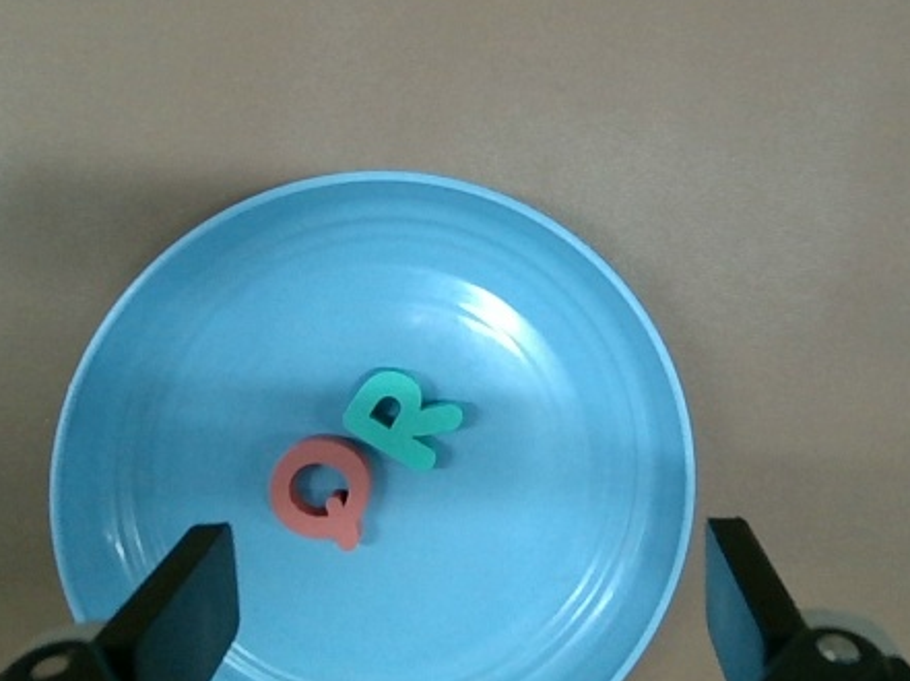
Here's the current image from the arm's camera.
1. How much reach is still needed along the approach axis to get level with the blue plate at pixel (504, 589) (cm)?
9.7 cm
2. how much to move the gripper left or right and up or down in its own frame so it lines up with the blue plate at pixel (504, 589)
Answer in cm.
0.5 cm right / 6.9 cm down
